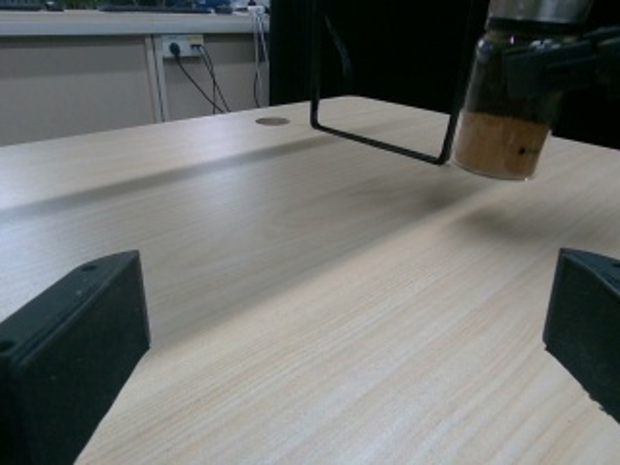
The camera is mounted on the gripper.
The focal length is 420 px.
In this image, the depth of the spot at pixel (208, 421) is roughly 16 centimetres.
The estimated depth of the spot at pixel (179, 409) from the camera is 17 centimetres.
The nearer to the camera, of the spot at pixel (372, 119) and the spot at pixel (464, 372), is the spot at pixel (464, 372).
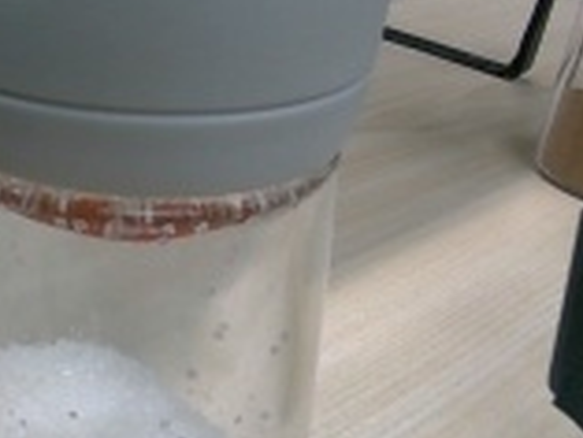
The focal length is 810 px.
In this image, the depth of the spot at pixel (109, 417) is roughly 9 centimetres.
The estimated depth of the spot at pixel (514, 76) from the camera is 46 centimetres.
The nearer to the camera, of the spot at pixel (50, 5) and the spot at pixel (291, 235), is the spot at pixel (50, 5).
